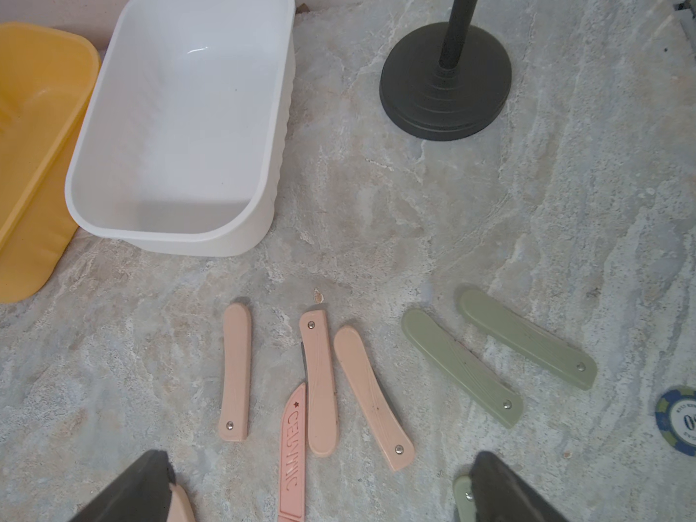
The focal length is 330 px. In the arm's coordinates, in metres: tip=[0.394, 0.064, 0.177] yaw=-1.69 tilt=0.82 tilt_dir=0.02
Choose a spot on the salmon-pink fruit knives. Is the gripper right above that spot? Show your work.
Salmon-pink fruit knives: pixel (236, 372)
Spot straight below the gripper: (351, 423)
Gap right in the picture ≈ -0.091 m
Gap up in the picture ≈ 0.033 m
Picture right, in the arm's axes = (cos(yaw), sin(yaw)) = (cos(-1.69), sin(-1.69)) = (-0.119, -0.993)
Picture up, in the arm's axes = (-sin(yaw), cos(yaw)) = (0.993, -0.119)
Move = gap right · picture right + gap up · picture up = -0.091 · (-0.119, -0.993) + 0.033 · (0.993, -0.119) = (0.044, 0.086) m
Target = tip + move = (0.394, 0.064) + (0.044, 0.086) = (0.438, 0.150) m
Distance to move = √(0.044² + 0.086²) = 0.097 m
Lined up (within 0.02 m)? 0.097 ≥ 0.02, so no
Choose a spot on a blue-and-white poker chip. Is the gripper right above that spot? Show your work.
Blue-and-white poker chip: pixel (691, 422)
Spot straight below the gripper: (351, 423)
Gap right in the picture ≈ 0.227 m
Gap up in the picture ≈ 0.006 m
Picture right, in the arm's axes = (cos(yaw), sin(yaw)) = (cos(-1.69), sin(-1.69)) = (-0.119, -0.993)
Picture up, in the arm's axes = (-sin(yaw), cos(yaw)) = (0.993, -0.119)
Move = gap right · picture right + gap up · picture up = 0.227 · (-0.119, -0.993) + 0.006 · (0.993, -0.119) = (-0.021, -0.226) m
Target = tip + move = (0.394, 0.064) + (-0.021, -0.226) = (0.373, -0.162) m
Distance to move = √((-0.021)² + (-0.226)²) = 0.227 m
Lined up (within 0.02 m)? 0.227 ≥ 0.02, so no
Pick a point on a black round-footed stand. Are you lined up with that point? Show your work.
Black round-footed stand: pixel (445, 83)
Spot straight below the gripper: (351, 423)
Gap right in the picture ≈ 0.093 m
Gap up in the picture ≈ 0.269 m
Picture right, in the arm's axes = (cos(yaw), sin(yaw)) = (cos(-1.69), sin(-1.69)) = (-0.119, -0.993)
Picture up, in the arm's axes = (-sin(yaw), cos(yaw)) = (0.993, -0.119)
Move = gap right · picture right + gap up · picture up = 0.093 · (-0.119, -0.993) + 0.269 · (0.993, -0.119) = (0.256, -0.124) m
Target = tip + move = (0.394, 0.064) + (0.256, -0.124) = (0.650, -0.060) m
Distance to move = √(0.256² + (-0.124)²) = 0.284 m
Lined up (within 0.02 m)? 0.284 ≥ 0.02, so no
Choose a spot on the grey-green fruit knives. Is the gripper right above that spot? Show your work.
Grey-green fruit knives: pixel (461, 367)
Spot straight below the gripper: (351, 423)
Gap right in the picture ≈ 0.081 m
Gap up in the picture ≈ 0.038 m
Picture right, in the arm's axes = (cos(yaw), sin(yaw)) = (cos(-1.69), sin(-1.69)) = (-0.119, -0.993)
Picture up, in the arm's axes = (-sin(yaw), cos(yaw)) = (0.993, -0.119)
Move = gap right · picture right + gap up · picture up = 0.081 · (-0.119, -0.993) + 0.038 · (0.993, -0.119) = (0.028, -0.085) m
Target = tip + move = (0.394, 0.064) + (0.028, -0.085) = (0.422, -0.021) m
Distance to move = √(0.028² + (-0.085)²) = 0.089 m
Lined up (within 0.02 m)? 0.089 ≥ 0.02, so no
